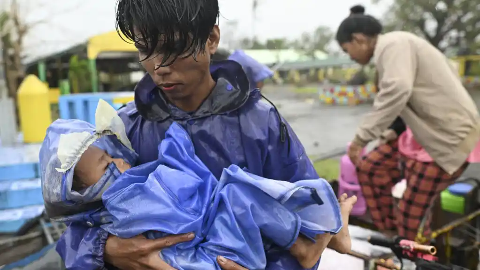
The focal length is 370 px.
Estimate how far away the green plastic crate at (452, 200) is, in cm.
231.8
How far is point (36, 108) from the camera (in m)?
2.029
